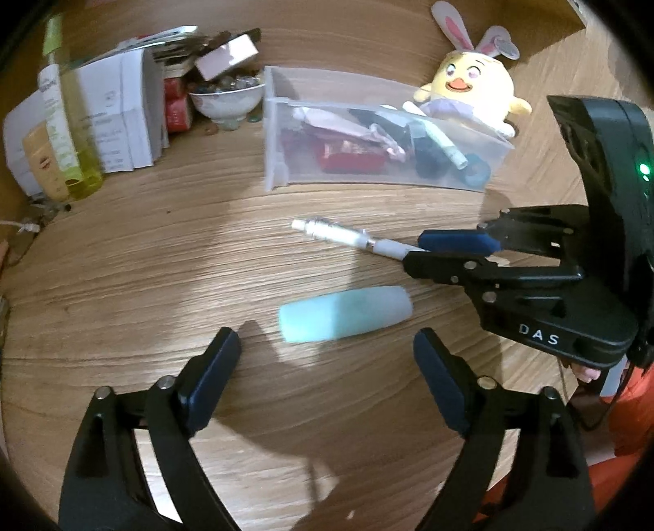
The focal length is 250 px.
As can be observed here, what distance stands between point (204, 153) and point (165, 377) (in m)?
0.235

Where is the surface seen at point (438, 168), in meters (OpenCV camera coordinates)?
(0.110, -0.095, 0.217)

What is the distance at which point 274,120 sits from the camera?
0.147 m

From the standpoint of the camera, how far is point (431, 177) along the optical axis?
22.6 centimetres

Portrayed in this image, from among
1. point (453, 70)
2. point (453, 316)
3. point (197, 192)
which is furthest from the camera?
point (453, 70)

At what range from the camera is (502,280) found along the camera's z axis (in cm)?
9.8

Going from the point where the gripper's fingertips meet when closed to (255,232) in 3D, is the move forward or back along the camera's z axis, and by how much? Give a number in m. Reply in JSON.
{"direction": "forward", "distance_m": 0.037}

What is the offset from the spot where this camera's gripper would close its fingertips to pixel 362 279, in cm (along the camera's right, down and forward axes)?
(2.3, -2.5, 2.5)

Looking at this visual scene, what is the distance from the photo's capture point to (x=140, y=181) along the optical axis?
0.189 metres

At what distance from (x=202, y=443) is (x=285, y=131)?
194 mm

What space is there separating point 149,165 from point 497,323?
12.31 inches

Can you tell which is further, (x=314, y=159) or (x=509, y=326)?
(x=314, y=159)

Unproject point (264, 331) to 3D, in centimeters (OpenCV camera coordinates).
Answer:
(-3.3, 3.5, 12.6)

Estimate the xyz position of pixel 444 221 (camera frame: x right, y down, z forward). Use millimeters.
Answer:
(106, -38, 206)

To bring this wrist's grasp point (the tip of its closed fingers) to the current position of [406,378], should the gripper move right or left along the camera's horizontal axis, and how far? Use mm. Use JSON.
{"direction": "right", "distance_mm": 43}

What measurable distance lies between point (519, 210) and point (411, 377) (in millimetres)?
139

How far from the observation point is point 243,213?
17.7 cm

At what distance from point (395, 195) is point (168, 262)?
193 millimetres

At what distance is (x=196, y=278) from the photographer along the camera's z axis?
5.44 inches

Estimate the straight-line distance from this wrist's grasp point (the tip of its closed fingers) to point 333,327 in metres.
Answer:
0.011

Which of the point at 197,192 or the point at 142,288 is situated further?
the point at 197,192

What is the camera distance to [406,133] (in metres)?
0.178

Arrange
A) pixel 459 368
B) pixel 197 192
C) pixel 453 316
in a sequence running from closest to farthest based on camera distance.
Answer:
pixel 459 368
pixel 453 316
pixel 197 192

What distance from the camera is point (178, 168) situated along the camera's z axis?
20.6 centimetres

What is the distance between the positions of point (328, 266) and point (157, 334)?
11.2cm

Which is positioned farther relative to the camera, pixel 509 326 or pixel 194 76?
pixel 194 76

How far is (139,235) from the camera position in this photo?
0.495 feet
